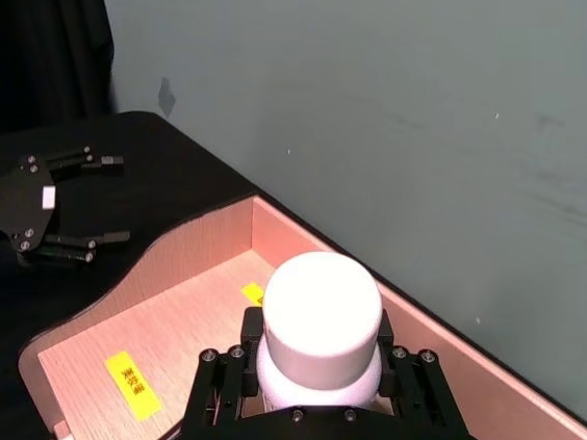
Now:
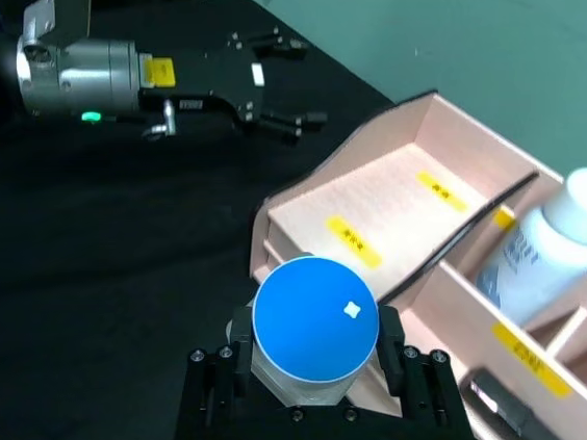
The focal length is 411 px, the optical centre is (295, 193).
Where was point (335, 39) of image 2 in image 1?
[224, 144]
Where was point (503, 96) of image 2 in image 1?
[367, 187]
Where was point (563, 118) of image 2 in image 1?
[422, 205]
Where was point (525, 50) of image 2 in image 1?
[373, 141]
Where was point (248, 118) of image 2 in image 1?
[23, 247]
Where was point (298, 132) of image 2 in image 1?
[88, 257]
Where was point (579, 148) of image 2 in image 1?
[443, 235]
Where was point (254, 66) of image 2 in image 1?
[46, 188]
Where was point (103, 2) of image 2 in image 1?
[17, 127]
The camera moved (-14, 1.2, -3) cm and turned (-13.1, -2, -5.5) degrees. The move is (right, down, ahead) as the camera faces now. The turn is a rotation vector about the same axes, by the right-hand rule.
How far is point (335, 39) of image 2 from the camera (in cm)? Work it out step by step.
Same point in image 1: (224, 144)
Lens distortion: small
With the camera's turn undone = (224, 144) rotated by (13.1, 2, 5.5) degrees = (245, 38)
Parallax in x = 245 − 335 = -90 px
Pixels from centre = 245 − 295 = -50 px
Depth = (focal length × move right − pixels from centre × move ahead) ÷ parallax = (411 × (-14) − (-50) × (-3)) ÷ (-90) = (-5754 − 150) ÷ (-90) = -5904 ÷ (-90) = 65.6 cm
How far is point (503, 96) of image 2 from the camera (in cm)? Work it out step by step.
Same point in image 1: (367, 187)
Lens distortion: small
With the camera's turn undone = (367, 187) rotated by (13.1, 2, 5.5) degrees = (389, 99)
Parallax in x = 389 − 503 = -114 px
Pixels from centre = 389 − 295 = 94 px
Depth = (focal length × move right − pixels from centre × move ahead) ÷ parallax = (411 × (-14) − 94 × (-3)) ÷ (-114) = (-5754 − (-282)) ÷ (-114) = -5472 ÷ (-114) = 48.0 cm
